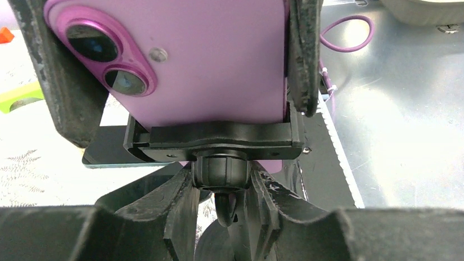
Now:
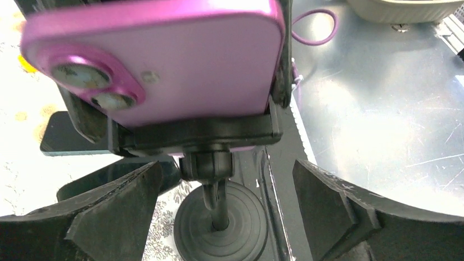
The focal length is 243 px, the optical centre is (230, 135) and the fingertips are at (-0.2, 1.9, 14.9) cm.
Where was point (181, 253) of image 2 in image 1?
out of view
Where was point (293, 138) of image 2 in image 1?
[327, 151]
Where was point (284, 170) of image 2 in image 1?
[318, 184]
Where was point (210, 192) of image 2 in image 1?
[224, 205]
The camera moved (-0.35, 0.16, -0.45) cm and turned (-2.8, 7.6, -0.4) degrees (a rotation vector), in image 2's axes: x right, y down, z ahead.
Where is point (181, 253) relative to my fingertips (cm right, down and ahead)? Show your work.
In image 1: out of view, so can't triangulate
Estimated depth ≈ 27.1 cm
Right of the camera ≈ -5.5 cm
Down from the camera ≈ 13.4 cm
From the fingertips = (right, down, depth) - fingertips = (-5.5, 13.4, 27.1) - (-0.2, 1.9, 14.9) = (-5.3, 11.5, 12.2) cm
Between the fingers? no
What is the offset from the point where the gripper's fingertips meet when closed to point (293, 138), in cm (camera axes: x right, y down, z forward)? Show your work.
In image 1: (327, 151)
Lens distortion: small
Without the rotation = (327, 151) rotated by (2.8, -7.6, 0.4) degrees = (291, 139)
Disparity in x = 291 - 293 = -2 px, too small to triangulate
Estimated depth ≈ 36.6 cm
Right of the camera = (x - centre x) × depth / focal length = (293 - 230) × 36.6 / 243 = 9.5 cm
Down from the camera = (y - centre y) × depth / focal length = (138 - 135) × 36.6 / 243 = 0.5 cm
From the fingertips = (right, down, depth) - fingertips = (9.5, 0.5, 36.6) - (-0.2, 1.9, 14.9) = (9.7, -1.4, 21.7) cm
Between the fingers? no
